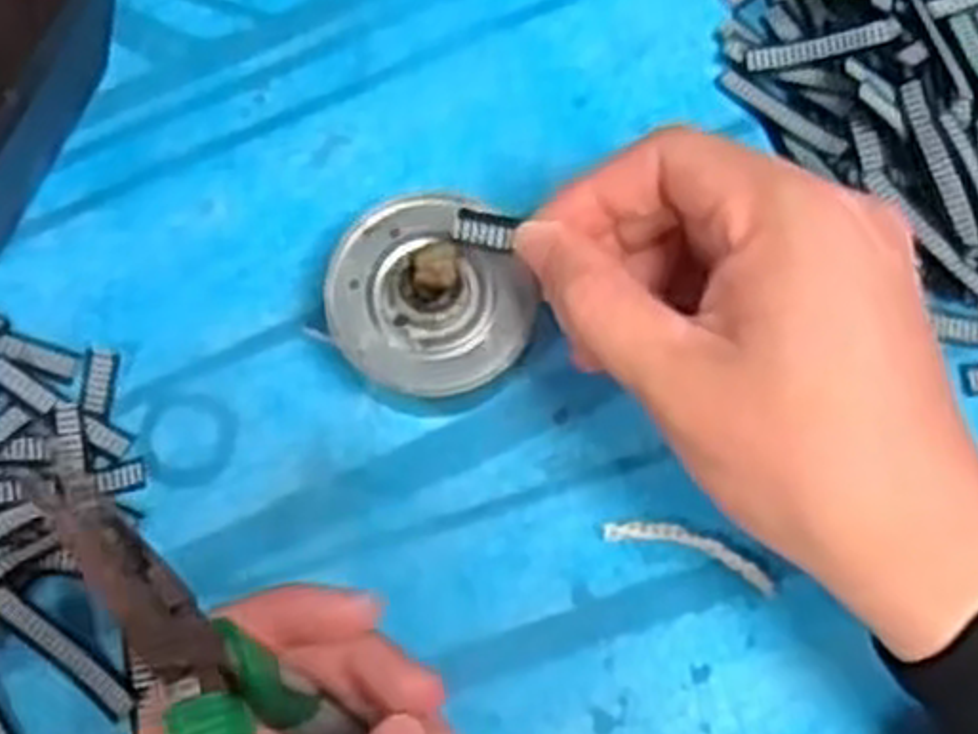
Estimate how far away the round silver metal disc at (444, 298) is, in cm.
42.8
